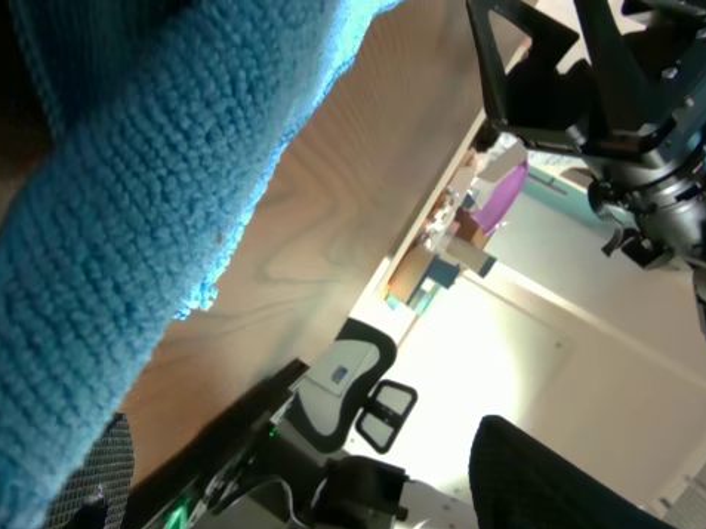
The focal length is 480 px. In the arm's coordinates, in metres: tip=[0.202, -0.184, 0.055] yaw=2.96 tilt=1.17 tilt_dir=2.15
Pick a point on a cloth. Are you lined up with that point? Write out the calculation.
Cloth: pixel (182, 83)
Going straight down, the gripper lands at: (27, 258)
Offset right in the image ≈ 0.026 m
Offset up in the image ≈ 0.054 m
Image right, in the arm's axes = (cos(yaw), sin(yaw)) = (cos(2.96), sin(2.96)) = (-0.984, 0.181)
Image up, in the arm's axes = (-sin(yaw), cos(yaw)) = (-0.181, -0.984)
Move = offset right × image right + offset up × image up = 0.026 × (-0.984, 0.181) + 0.054 × (-0.181, -0.984) = (-0.035, -0.048) m
Target = tip + move = (0.202, -0.184) + (-0.035, -0.048) = (0.167, -0.232) m
Length of the move = √((-0.035)² + (-0.048)²) = 0.059 m
Lined up (within 0.02 m)? 0.059 ≥ 0.02, so no
